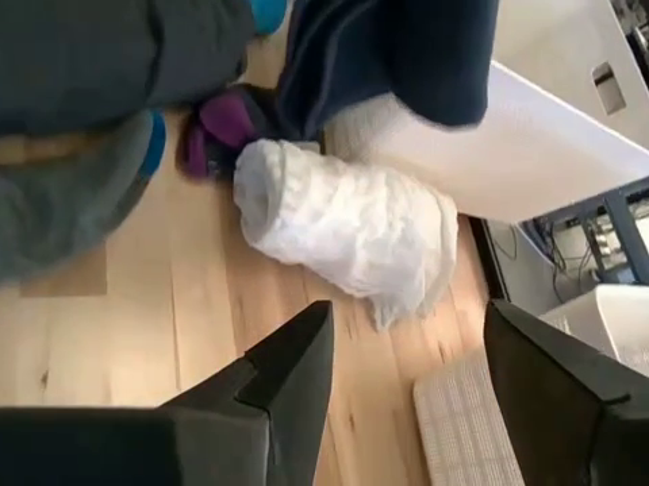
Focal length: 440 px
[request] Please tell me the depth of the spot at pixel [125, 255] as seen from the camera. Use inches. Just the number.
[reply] 12.5
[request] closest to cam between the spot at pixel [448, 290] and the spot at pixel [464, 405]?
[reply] spot at pixel [464, 405]
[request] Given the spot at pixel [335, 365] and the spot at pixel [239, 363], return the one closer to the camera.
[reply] spot at pixel [239, 363]
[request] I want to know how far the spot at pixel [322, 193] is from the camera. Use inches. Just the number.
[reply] 13.7
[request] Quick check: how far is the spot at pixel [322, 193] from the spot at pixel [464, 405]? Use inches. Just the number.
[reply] 8.7
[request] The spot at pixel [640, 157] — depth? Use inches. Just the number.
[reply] 16.7
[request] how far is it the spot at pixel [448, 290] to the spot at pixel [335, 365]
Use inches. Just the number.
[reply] 8.4
